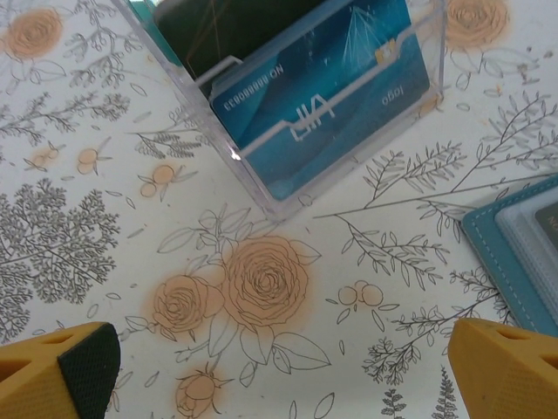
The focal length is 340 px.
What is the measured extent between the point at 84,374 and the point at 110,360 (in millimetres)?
11

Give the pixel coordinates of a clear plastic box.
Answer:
(322, 87)

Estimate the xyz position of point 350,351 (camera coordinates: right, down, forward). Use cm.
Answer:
(3.2, 6.1, 14.6)

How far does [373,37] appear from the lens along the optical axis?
141 millimetres

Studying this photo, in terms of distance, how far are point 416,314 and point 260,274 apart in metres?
0.071

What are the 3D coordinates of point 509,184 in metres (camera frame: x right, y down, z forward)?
(0.107, -0.011, 0.155)

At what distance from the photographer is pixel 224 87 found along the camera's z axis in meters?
0.129

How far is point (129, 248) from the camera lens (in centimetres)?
17.3

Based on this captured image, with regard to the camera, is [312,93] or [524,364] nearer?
[524,364]

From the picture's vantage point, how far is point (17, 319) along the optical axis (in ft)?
0.563

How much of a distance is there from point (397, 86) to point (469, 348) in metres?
0.114

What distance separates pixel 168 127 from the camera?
188mm

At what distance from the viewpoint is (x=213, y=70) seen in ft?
0.429

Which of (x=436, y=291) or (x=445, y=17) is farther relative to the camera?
(x=445, y=17)

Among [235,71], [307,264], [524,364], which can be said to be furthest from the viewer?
[307,264]

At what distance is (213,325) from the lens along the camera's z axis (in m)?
0.157

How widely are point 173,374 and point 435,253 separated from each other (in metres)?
0.129

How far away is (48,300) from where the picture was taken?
0.172 meters
